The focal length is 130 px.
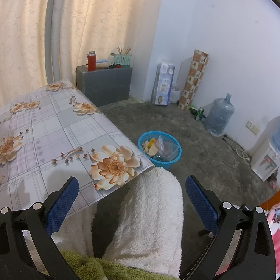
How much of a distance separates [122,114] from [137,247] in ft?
3.557

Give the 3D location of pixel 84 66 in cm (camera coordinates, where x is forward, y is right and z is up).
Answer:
(105.4, -50.7, 69.4)

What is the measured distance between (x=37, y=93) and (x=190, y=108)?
1481mm

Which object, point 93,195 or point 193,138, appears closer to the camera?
point 93,195

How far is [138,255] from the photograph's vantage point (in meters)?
0.120

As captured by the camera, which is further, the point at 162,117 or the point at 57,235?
the point at 162,117

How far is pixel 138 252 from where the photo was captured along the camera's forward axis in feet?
0.405

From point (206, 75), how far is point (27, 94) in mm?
1541

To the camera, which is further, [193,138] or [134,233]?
[193,138]

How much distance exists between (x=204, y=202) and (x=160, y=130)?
99.0 cm

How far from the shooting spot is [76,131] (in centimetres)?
27.3

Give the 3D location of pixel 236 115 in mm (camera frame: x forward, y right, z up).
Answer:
(1129, 1026, 266)

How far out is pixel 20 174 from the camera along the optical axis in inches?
6.29

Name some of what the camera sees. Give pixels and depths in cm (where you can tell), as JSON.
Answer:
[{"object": "round blue plastic basket", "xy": [176, 154], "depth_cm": 65.9}, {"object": "large clear water jug", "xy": [219, 116]}, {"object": "concrete floor", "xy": [204, 138], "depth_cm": 109.8}, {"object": "trash", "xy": [156, 146], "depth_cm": 69.0}, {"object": "fluffy white blanket", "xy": [150, 211]}]

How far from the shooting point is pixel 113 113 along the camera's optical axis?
3.689 ft

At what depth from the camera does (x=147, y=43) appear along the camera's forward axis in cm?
107.1

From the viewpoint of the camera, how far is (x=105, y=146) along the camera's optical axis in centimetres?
25.5

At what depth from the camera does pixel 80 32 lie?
0.824m
